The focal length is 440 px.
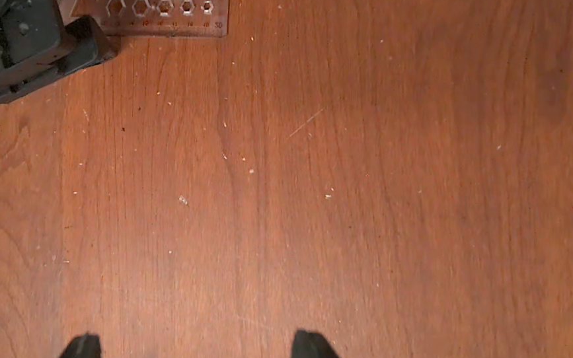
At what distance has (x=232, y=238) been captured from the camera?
27.1 centimetres

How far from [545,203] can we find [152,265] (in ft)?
0.71

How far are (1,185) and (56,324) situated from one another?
0.10m

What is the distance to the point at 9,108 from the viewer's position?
277 mm

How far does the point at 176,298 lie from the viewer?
27.7cm

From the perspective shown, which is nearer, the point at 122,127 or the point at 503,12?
the point at 503,12

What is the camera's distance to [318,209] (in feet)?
0.87

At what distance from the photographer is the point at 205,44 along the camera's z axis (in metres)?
0.26

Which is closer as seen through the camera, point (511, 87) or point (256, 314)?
point (511, 87)

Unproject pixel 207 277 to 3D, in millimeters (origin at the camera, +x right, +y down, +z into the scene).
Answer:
(-50, 54, 274)

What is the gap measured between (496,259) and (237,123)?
151 millimetres

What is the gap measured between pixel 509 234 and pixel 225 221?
0.15 m

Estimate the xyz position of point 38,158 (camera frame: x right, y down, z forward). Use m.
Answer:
(-0.168, -0.012, 0.278)

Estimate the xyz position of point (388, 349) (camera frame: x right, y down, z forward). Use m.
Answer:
(0.051, 0.083, 0.268)

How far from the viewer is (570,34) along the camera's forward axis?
24.8cm

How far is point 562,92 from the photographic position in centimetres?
25.1

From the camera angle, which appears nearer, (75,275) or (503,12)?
(503,12)

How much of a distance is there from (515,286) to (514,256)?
14 mm

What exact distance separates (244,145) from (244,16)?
0.238 feet

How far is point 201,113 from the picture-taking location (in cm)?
26.6

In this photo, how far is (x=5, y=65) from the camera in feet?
0.60
